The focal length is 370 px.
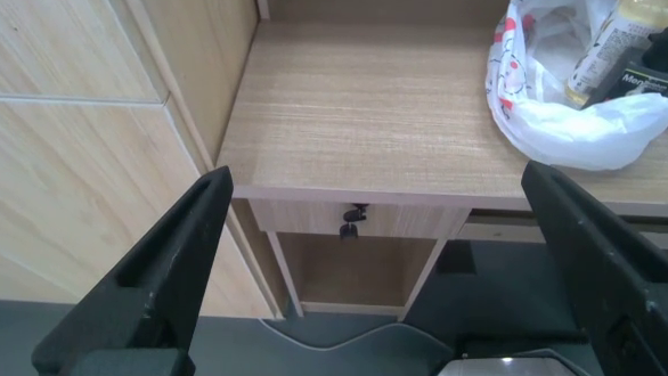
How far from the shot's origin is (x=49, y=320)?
3.583ft

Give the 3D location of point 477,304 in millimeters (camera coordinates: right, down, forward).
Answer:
(415, 340, 1081)

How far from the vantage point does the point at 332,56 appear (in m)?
0.571

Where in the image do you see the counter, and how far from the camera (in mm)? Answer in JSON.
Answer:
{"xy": [350, 219], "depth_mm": 479}

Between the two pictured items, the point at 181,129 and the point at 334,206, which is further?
the point at 334,206

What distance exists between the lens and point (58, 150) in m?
0.429

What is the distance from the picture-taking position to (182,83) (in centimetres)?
37.1

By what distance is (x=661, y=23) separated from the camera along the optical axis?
0.407 metres

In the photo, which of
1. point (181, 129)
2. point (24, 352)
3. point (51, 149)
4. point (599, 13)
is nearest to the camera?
point (181, 129)

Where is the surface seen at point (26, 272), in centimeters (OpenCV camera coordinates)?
(-65.9, 18.2, 81.7)

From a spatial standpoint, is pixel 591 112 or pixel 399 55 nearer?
pixel 591 112

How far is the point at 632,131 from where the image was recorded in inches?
15.45

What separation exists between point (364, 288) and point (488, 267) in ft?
1.397

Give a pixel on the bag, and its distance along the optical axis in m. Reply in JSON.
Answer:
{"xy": [569, 124], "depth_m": 0.410}

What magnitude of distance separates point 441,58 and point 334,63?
16.3 cm

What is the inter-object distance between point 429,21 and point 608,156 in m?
0.354

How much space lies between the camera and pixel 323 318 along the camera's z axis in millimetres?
1064

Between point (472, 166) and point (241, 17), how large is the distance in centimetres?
37.6

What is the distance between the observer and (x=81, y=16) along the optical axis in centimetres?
28.6
